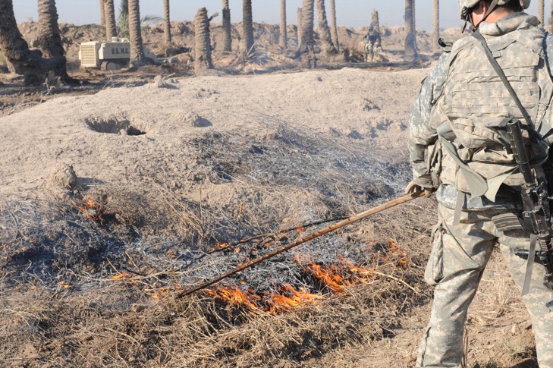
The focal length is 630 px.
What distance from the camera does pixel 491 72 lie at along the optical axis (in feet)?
8.38

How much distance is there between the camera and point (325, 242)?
16.7ft

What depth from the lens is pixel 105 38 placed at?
21.9 m

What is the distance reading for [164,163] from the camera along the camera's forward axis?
5.74 m

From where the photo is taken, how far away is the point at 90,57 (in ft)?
57.3

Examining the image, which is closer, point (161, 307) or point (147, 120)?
point (161, 307)

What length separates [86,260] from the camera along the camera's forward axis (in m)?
4.42

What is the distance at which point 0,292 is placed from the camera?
393 centimetres

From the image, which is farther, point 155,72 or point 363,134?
point 155,72

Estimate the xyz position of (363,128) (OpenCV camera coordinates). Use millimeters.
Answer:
(1115, -709, 8082)

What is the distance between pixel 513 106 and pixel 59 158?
424 centimetres

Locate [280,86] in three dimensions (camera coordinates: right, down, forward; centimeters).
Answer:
(5, -143, 916)

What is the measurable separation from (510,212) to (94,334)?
94.5 inches

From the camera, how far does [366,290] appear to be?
4.32 m

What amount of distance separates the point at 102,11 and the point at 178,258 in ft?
66.7

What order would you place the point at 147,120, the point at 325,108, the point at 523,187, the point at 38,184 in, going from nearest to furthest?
the point at 523,187 < the point at 38,184 < the point at 147,120 < the point at 325,108

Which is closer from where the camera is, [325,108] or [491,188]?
[491,188]

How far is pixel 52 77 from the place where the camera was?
41.9 ft

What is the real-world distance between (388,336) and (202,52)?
41.7 feet

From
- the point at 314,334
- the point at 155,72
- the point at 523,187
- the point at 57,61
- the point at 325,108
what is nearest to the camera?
the point at 523,187

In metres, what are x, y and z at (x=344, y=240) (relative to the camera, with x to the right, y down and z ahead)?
(0.56, 0.46, 5.15)

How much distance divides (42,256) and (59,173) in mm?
868

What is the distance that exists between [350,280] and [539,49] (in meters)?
2.46
